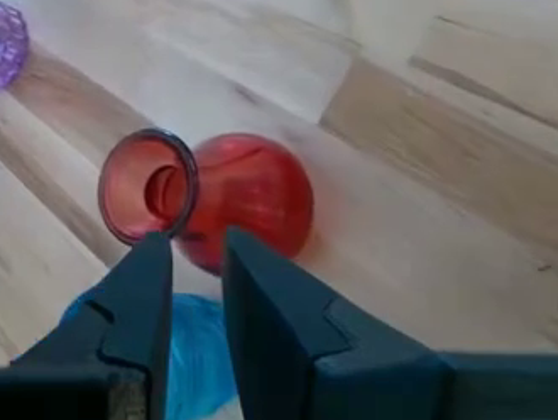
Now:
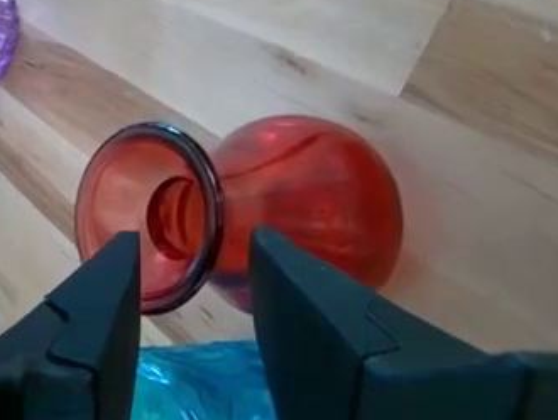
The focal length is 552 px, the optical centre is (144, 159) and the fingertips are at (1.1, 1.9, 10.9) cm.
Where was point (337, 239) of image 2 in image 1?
[269, 219]
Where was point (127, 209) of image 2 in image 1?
[136, 182]
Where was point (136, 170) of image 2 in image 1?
[142, 158]
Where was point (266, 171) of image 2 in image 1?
[225, 168]
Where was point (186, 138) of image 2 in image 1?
[179, 141]
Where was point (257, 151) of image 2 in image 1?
[220, 154]
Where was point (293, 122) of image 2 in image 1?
[245, 138]
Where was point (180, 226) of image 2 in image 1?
[163, 197]
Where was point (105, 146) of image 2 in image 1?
[123, 140]
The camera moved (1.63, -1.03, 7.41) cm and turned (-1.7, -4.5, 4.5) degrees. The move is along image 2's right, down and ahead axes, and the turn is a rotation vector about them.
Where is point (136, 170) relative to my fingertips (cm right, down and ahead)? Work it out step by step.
Same point in image 1: (142, 158)
Lens distortion: small
Without the rotation = (142, 158) rotated by (1.7, 4.5, -4.5) degrees = (185, 140)
Shift in x = 185 − 136 = 49 px
Pixels from centre = 185 − 144 = 41 px
Depth = (focal length × move right − pixels from centre × move ahead) / shift = (552 × 1.63 − 41 × 7.41) / 49 = (899.76 − 303.81) / 49 = 595.95 / 49 = 12.2 cm
Right of the camera = (x − centre x) × depth / focal length = (136 − 144) × 12.2 / 552 = -0.2 cm
Down from the camera = (y − centre y) × depth / focal length = (170 − 159) × 12.2 / 552 = 0.2 cm
Offset = (right, down, depth) − fingertips = (-0.2, 0.2, 12.2) − (1.1, 1.9, 10.9) = (-1.3, -1.7, 1.3) cm
Between the fingers? no
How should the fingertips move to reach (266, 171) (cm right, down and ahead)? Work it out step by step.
Same point in image 1: (225, 168)
Lens distortion: small
Without the rotation = (225, 168) rotated by (1.7, 4.5, -4.5) degrees = (270, 143)
Shift in y = 143 − 171 = -28 px
Pixels from centre = 143 − 159 = -16 px
Depth = (focal length × move down − pixels from centre × move ahead) / shift = (552 × (-1.03) − (-16) × 7.41) / (-28) = (-568.56 − (-118.56)) / (-28) = -450 / (-28) = 16.1 cm
Right of the camera = (x − centre x) × depth / focal length = (266 − 144) × 16.1 / 552 = 3.6 cm
Down from the camera = (y − centre y) × depth / focal length = (171 − 159) × 16.1 / 552 = 0.4 cm
Offset = (right, down, depth) − fingertips = (3.6, 0.4, 16.1) − (1.1, 1.9, 10.9) = (2.5, -1.5, 5.2) cm
Between the fingers? no
